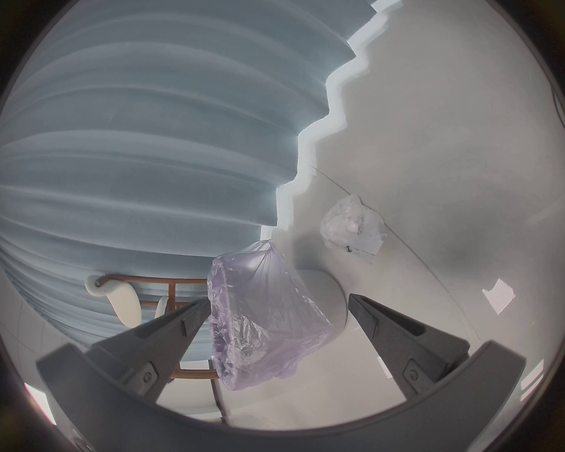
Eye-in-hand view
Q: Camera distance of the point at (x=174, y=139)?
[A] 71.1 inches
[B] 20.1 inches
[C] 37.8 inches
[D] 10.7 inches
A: [D] 10.7 inches
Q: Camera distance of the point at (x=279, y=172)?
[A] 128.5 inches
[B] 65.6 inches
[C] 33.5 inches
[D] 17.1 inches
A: [D] 17.1 inches
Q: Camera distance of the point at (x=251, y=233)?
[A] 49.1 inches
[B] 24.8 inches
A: [B] 24.8 inches
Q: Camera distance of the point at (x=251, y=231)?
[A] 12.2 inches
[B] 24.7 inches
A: [B] 24.7 inches
